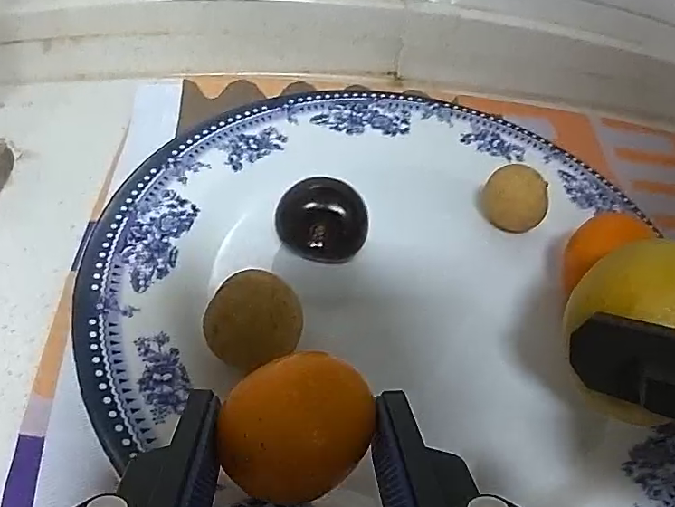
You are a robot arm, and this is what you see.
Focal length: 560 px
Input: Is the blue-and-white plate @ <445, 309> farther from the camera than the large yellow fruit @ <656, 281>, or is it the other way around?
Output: blue-and-white plate
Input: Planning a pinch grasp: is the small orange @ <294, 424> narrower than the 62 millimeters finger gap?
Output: Yes
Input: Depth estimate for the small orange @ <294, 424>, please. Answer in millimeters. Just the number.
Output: 104
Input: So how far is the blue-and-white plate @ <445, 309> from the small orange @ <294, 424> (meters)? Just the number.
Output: 0.09
